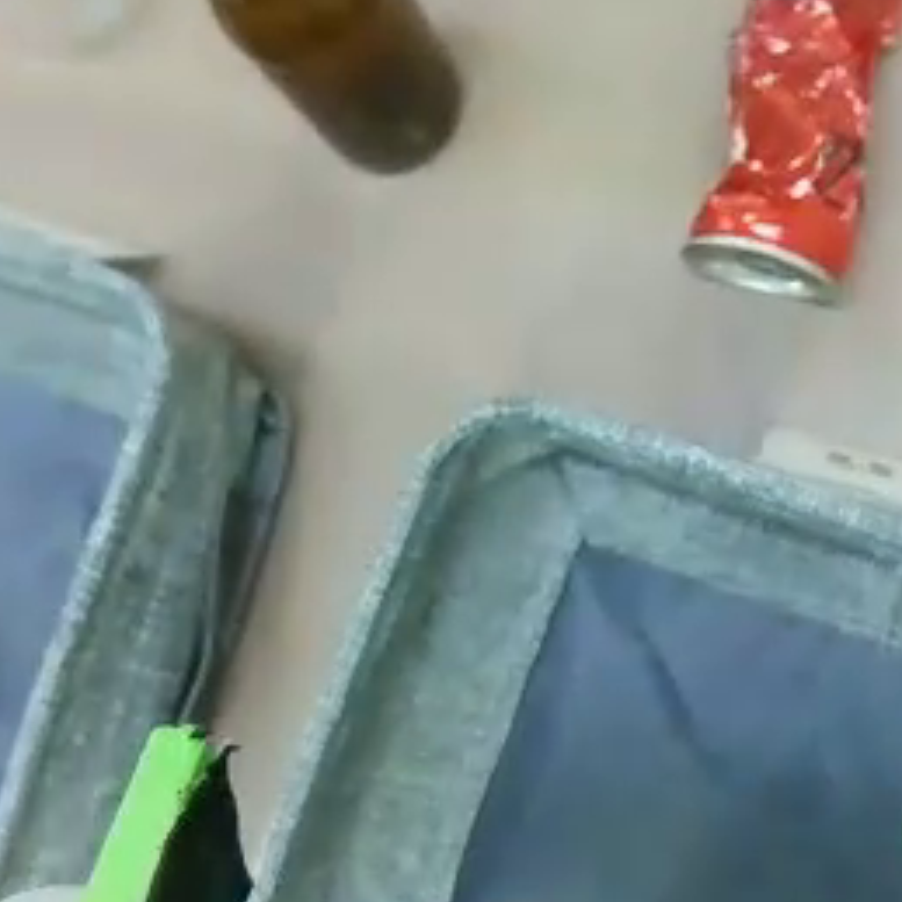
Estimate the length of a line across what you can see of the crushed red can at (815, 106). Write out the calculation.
Physical size ≈ 4.7 cm
Edge pixels: (729, 87), (871, 119)
Size in the image = sqrt((871 - 729)^2 + (119 - 87)^2) = 146 px
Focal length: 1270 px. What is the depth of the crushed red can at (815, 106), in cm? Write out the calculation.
Distance from the camera = focal length * physical size / size in the image = 1270 * 4.7 / 146 = 40.9 cm
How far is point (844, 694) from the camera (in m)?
0.39
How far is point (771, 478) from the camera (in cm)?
32.8
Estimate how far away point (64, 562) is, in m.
0.44
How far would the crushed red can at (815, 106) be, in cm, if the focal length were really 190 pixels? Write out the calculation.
Distance from the camera = focal length * physical size / size in the image = 190 * 4.7 / 146 = 6.1 cm
